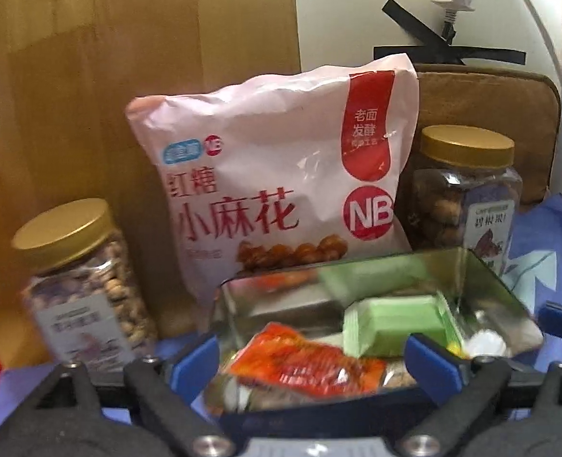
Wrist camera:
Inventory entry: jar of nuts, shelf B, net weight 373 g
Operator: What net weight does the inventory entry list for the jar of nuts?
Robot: The listed net weight is 373 g.
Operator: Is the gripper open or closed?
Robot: It is open.
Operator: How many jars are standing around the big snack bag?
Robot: There are two jars.
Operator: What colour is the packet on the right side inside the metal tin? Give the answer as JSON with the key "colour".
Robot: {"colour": "green"}
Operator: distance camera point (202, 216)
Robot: 10.7in
